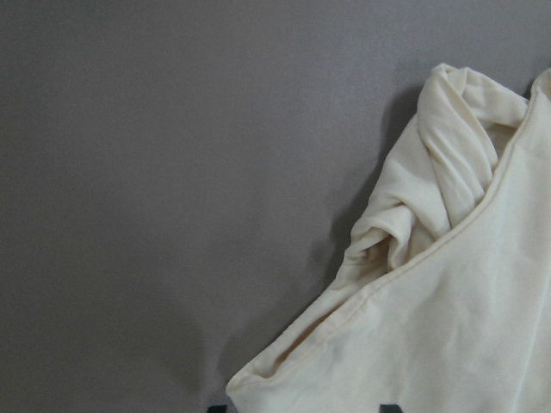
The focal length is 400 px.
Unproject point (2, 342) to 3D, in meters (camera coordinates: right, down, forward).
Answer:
(-0.104, 0.051, 0.151)

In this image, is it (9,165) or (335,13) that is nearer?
(9,165)

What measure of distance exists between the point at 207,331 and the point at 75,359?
5.2cm

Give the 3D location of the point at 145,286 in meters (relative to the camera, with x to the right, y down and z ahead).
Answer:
(-0.054, 0.033, 0.168)

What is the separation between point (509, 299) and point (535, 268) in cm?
2.5

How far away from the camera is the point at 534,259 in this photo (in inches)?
7.66

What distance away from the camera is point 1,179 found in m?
0.156

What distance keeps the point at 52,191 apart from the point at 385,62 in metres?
0.171

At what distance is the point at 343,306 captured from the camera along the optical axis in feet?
0.581

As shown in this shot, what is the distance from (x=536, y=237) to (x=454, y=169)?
0.059 meters

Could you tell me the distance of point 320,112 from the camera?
197 mm

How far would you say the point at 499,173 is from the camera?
0.190 m

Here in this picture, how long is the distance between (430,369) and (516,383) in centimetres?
4.1

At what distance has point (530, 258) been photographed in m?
0.194

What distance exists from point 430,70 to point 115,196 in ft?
0.574

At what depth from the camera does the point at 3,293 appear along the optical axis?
6.02 inches

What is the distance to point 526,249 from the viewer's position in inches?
7.64

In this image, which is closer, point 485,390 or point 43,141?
point 43,141

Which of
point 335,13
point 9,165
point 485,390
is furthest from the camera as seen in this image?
point 335,13

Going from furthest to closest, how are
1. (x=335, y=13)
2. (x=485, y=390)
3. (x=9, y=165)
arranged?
(x=335, y=13) → (x=485, y=390) → (x=9, y=165)

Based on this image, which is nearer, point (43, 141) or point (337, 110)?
point (43, 141)

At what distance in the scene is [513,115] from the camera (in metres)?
0.216

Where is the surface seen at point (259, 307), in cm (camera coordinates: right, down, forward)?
(-0.7, 4.5, 18.0)
